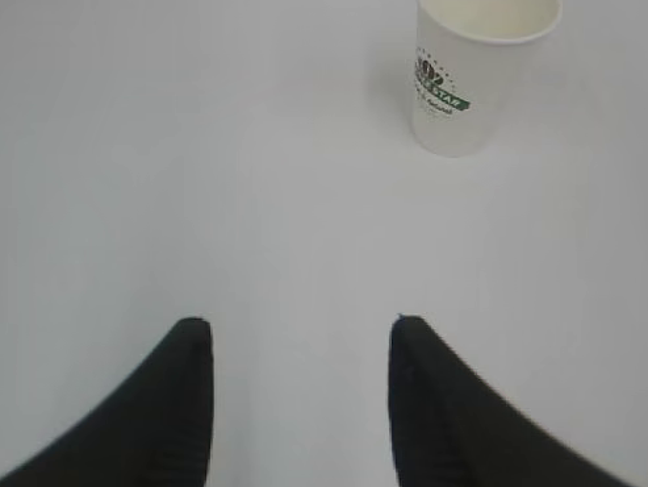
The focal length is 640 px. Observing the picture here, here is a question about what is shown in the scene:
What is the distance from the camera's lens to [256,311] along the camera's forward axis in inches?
15.33

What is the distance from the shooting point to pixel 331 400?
36.1cm

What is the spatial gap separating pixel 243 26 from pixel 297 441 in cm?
35.1

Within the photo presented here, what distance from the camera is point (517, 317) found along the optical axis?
397 millimetres

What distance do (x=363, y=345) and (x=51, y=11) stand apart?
0.401 metres

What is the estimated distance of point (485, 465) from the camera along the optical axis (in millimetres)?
76

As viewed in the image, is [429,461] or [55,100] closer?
[429,461]

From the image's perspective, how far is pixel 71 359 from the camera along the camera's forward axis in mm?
366

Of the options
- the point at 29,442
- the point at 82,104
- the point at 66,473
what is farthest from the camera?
the point at 82,104

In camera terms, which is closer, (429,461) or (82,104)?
(429,461)

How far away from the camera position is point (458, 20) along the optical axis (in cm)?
44.2

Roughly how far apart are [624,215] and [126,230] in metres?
0.331

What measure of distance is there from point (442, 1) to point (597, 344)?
0.765ft

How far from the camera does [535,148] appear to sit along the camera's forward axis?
47.9 cm

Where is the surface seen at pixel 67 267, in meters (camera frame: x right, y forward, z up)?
(-0.160, 0.399, -0.015)

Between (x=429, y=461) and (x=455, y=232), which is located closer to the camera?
(x=429, y=461)

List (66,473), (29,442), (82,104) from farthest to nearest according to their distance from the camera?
1. (82,104)
2. (29,442)
3. (66,473)

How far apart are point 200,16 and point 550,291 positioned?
36.1 cm

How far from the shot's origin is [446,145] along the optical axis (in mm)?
460

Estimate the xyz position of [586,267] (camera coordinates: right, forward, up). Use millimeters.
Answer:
(164, 420, -15)

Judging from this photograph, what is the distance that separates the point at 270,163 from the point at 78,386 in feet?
0.632

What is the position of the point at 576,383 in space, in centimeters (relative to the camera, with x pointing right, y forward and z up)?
(13.9, 37.5, -7.7)

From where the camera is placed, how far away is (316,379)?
0.368 metres
